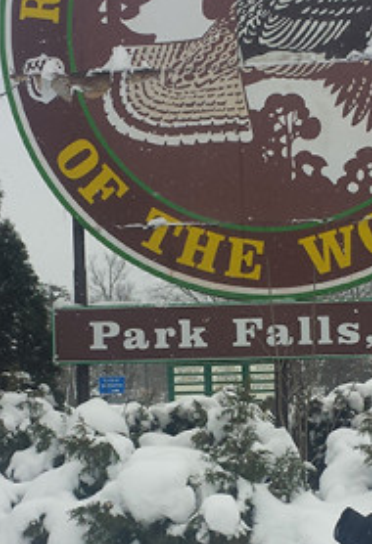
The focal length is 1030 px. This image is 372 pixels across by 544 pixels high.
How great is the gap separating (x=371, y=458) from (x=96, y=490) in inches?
60.4

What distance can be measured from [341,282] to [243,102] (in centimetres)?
159

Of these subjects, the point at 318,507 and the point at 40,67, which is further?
the point at 40,67

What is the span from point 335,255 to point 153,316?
1487mm

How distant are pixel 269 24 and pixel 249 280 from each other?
2.00m

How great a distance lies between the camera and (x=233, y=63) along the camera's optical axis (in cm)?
808

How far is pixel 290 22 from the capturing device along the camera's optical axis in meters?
8.05

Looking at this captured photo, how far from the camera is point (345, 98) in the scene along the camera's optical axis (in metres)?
7.97

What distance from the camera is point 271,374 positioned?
27.2ft

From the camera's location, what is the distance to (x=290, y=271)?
26.1 ft

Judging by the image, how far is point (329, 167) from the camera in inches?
315

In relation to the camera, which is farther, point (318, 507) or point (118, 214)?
point (118, 214)

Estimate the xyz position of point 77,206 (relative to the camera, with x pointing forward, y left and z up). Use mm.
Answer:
(8225, 855, 516)

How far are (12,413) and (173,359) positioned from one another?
1.93 meters

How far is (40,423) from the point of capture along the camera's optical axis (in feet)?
20.3

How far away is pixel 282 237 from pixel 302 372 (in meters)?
1.08

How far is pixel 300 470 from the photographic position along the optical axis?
5.68 meters

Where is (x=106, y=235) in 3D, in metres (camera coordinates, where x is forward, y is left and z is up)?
(8.20, 0.62, 0.28)

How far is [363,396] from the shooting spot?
24.0 feet

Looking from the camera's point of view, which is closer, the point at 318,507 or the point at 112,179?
the point at 318,507

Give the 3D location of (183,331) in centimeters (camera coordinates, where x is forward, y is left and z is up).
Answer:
(800, 2, -46)
